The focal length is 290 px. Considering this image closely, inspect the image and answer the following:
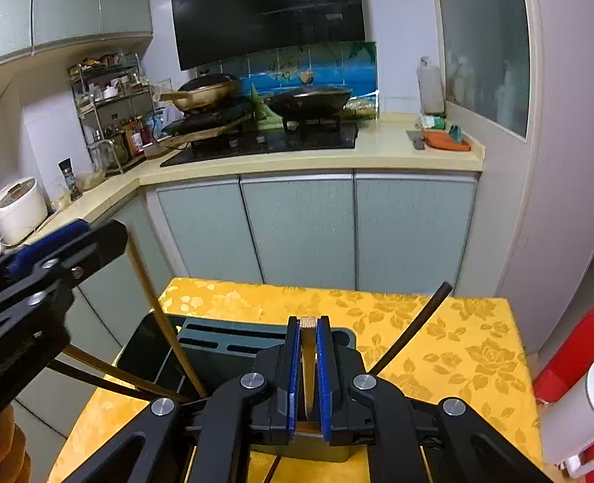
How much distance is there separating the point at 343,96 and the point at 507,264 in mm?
740

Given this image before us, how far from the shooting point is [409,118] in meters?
1.154

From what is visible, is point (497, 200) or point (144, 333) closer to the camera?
point (144, 333)

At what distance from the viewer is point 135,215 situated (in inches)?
38.80

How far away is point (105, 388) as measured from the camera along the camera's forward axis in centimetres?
14.7

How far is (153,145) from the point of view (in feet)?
3.821

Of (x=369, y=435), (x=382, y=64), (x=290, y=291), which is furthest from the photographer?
(x=382, y=64)

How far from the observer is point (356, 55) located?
3.449ft

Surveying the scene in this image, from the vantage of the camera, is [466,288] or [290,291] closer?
[290,291]

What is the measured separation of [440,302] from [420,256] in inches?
32.00

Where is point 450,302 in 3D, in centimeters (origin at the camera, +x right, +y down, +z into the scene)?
(25.4, 9.9, 41.8)

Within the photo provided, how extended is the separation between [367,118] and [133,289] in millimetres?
1236

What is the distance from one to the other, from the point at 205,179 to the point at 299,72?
0.680 meters

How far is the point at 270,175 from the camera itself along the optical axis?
874 millimetres

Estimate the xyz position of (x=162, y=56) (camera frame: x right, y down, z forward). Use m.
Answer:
(-0.728, -0.999, 1.179)

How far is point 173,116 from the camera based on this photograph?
1.282 meters

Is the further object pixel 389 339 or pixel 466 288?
pixel 466 288

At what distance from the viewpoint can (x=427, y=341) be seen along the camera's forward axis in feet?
1.205

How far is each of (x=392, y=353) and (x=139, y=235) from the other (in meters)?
1.081

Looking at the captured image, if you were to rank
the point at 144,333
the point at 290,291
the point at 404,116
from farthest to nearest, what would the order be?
the point at 404,116 → the point at 290,291 → the point at 144,333

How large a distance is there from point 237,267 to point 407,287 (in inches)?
25.90

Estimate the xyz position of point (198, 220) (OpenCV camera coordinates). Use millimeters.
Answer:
(-369, -81, 1027)

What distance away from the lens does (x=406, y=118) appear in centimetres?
115.7
